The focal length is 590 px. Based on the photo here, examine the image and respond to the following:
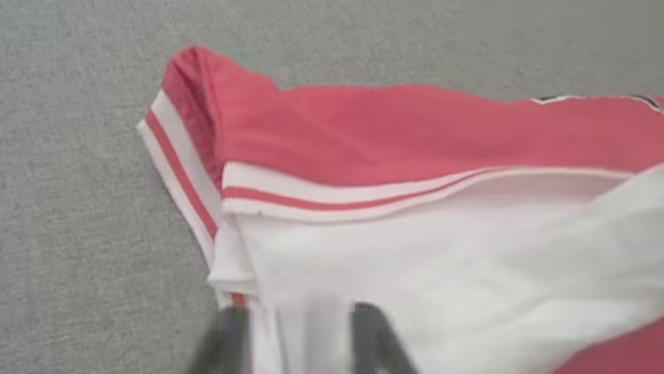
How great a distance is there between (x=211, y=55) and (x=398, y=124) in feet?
0.210

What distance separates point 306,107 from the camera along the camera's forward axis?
0.195 meters

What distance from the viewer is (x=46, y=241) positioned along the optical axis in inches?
6.61

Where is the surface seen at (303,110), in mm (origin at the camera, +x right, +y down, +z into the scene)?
(-9, -24, 193)

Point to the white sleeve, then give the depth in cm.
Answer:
(491, 282), 15.2 cm

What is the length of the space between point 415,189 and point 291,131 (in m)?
0.041

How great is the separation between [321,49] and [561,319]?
0.160 metres

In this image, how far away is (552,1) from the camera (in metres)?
0.344

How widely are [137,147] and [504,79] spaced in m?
0.163

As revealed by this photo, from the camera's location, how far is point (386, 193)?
179 mm

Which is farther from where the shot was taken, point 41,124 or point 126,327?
point 41,124

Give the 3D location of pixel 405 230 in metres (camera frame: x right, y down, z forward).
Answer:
(0.021, 0.013, 0.168)

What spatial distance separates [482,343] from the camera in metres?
0.141

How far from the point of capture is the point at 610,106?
0.792 feet

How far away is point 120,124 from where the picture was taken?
207 mm

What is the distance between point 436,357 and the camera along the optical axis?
138mm

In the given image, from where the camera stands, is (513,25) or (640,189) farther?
(513,25)

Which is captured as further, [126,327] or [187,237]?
[187,237]
